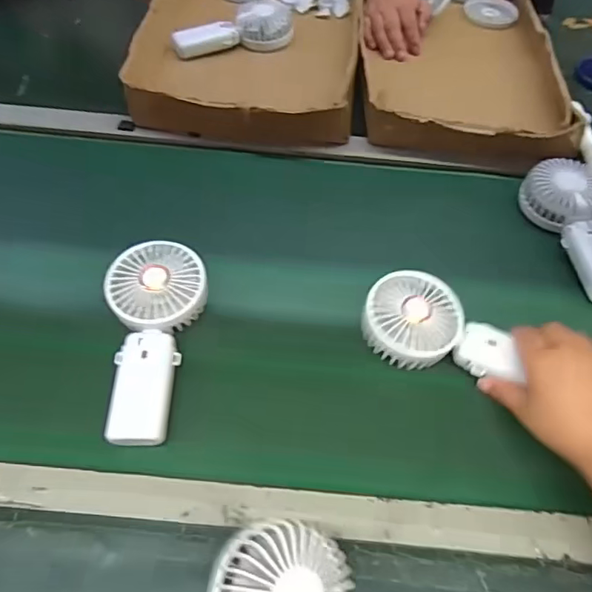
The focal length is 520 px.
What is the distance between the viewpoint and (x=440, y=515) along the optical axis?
1.321 feet

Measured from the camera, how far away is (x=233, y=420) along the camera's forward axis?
1.769 feet

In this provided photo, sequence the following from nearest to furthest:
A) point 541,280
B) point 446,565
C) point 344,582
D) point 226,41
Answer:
point 344,582 < point 446,565 < point 541,280 < point 226,41

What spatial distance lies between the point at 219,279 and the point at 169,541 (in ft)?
0.82

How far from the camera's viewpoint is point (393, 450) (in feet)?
1.79

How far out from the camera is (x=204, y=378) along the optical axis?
0.54 meters

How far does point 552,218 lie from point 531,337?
0.637ft

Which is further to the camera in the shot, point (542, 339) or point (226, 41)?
point (226, 41)

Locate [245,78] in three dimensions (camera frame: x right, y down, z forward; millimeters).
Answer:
(-67, -291, 677)

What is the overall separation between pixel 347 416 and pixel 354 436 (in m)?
0.02

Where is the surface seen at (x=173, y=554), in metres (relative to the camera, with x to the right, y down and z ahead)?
(-0.087, 0.184, 0.380)

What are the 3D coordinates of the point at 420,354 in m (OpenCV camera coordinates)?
(0.108, 0.050, 0.449)

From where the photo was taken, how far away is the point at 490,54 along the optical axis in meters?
0.79

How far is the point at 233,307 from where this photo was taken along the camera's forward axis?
55.0 cm

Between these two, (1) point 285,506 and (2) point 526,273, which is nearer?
(1) point 285,506

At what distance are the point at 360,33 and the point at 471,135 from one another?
0.26 metres

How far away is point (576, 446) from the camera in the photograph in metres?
0.38

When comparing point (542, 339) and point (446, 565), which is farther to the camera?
point (542, 339)

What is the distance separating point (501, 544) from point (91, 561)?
299mm

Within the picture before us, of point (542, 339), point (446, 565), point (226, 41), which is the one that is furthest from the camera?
point (226, 41)

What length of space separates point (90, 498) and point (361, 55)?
1.992ft

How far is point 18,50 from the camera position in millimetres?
799

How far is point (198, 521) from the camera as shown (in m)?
0.40
